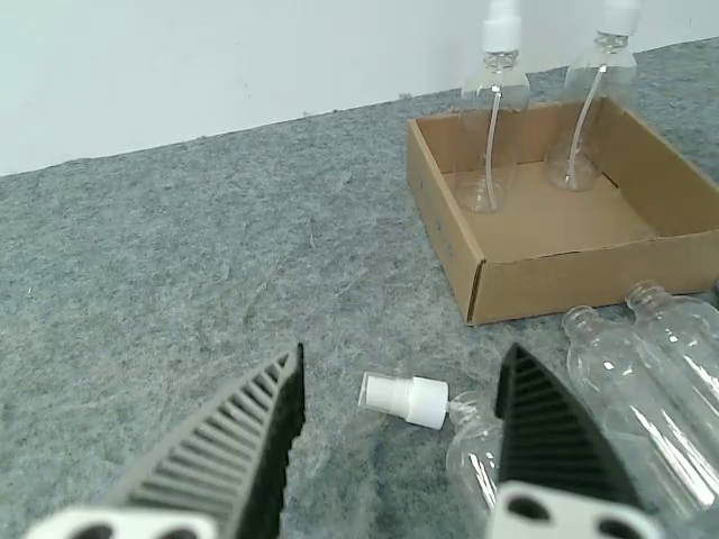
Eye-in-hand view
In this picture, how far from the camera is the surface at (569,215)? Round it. I'd say 0.37 m.
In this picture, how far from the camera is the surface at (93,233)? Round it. I'd say 0.38 m.
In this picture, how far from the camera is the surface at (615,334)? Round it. I'd say 0.29 m.
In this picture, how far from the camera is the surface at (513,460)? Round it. I'd say 0.09 m.
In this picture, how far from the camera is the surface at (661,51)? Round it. I'd say 0.54 m.
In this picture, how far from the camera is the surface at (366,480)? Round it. I'd say 0.24 m.
